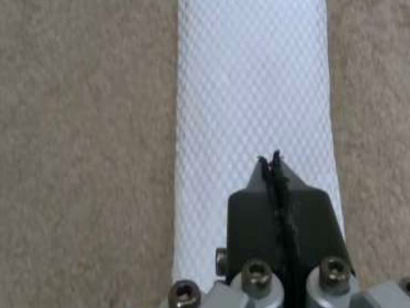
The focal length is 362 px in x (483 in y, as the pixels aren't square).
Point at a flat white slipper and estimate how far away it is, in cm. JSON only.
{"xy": [250, 101], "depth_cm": 20.8}
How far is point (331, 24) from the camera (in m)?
0.235
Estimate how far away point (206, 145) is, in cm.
20.2
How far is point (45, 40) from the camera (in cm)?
19.5
